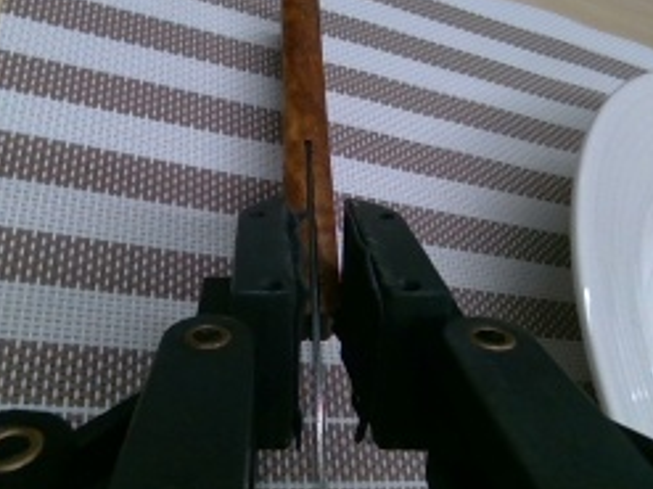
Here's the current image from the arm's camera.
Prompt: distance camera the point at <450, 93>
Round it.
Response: ~19 centimeters

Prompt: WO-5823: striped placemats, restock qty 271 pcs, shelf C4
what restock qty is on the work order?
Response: 271 pcs

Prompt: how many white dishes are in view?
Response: There is one white dish, partly in view at the right.

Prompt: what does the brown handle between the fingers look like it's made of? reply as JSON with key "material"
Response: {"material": "wood"}

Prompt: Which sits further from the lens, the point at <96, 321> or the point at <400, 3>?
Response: The point at <400, 3>

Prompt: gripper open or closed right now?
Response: Nearly closed, small gap

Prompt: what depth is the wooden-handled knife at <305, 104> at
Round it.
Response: ~13 centimeters

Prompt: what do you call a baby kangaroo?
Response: A joey

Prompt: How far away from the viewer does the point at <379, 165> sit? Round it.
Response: ~16 centimeters

